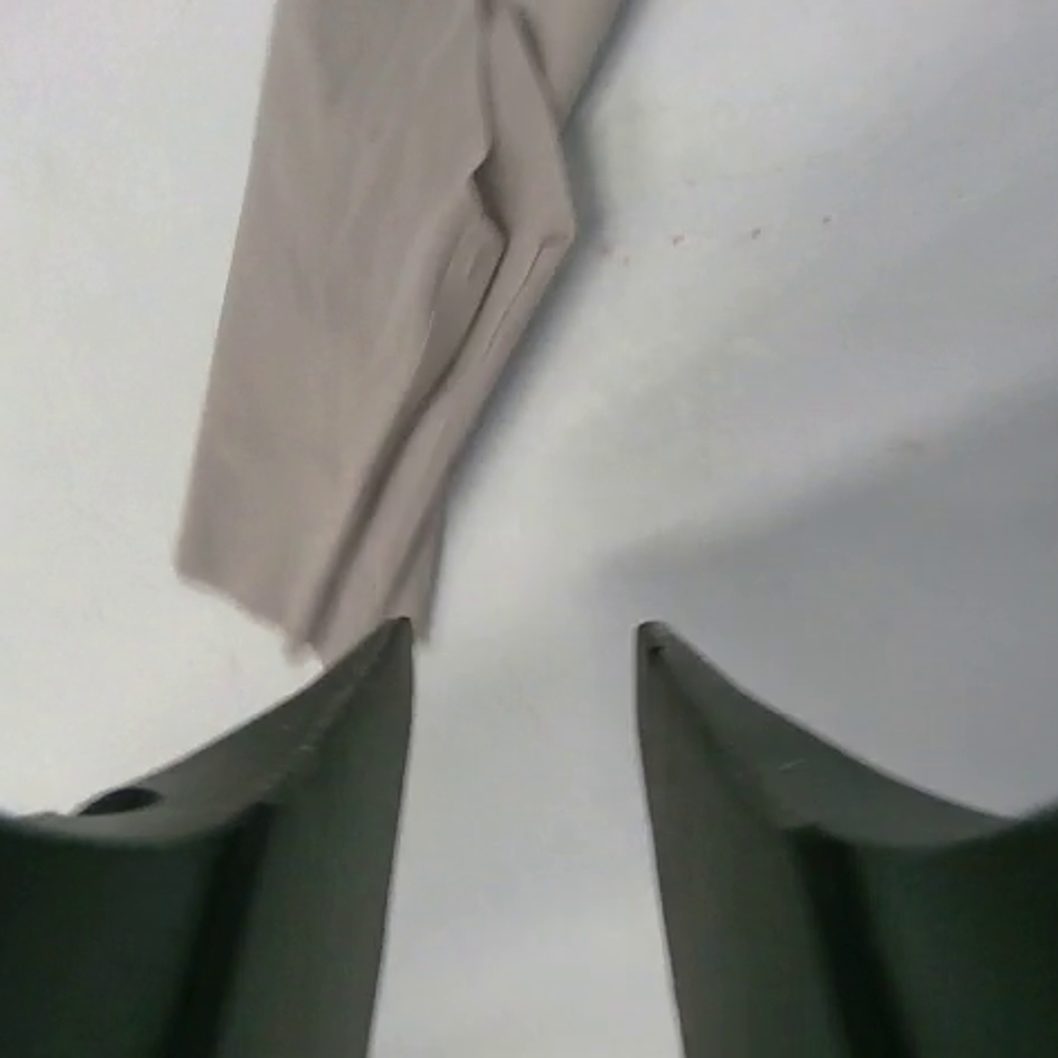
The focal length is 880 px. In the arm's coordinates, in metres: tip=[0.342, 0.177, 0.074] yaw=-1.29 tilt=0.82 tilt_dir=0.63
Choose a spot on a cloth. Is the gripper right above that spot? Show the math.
Cloth: pixel (408, 211)
Going straight down, the gripper lands at: (616, 579)
Offset right in the picture: about -0.052 m
Offset up in the picture: about 0.088 m
Picture right, in the arm's axes = (cos(yaw), sin(yaw)) = (cos(-1.29), sin(-1.29)) = (0.277, -0.961)
Picture up, in the arm's axes = (-sin(yaw), cos(yaw)) = (0.961, 0.277)
Move = offset right * picture right + offset up * picture up = -0.052 * (0.277, -0.961) + 0.088 * (0.961, 0.277) = (0.070, 0.074) m
Goal = tip + move = (0.342, 0.177) + (0.070, 0.074) = (0.412, 0.251) m
Distance to move = sqrt(0.070^2 + 0.074^2) = 0.102 m
Lined up (within 0.02 m)? 0.102 >= 0.02, so no
